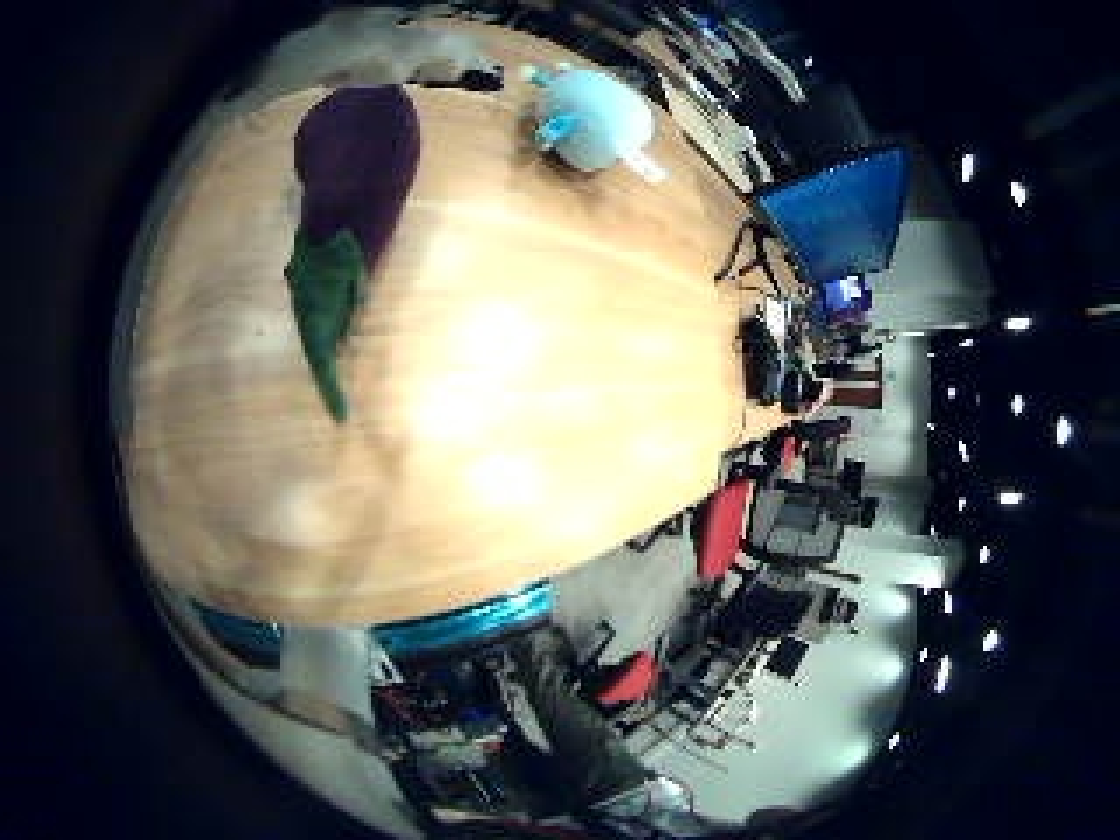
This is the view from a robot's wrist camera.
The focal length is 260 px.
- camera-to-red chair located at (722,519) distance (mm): 979
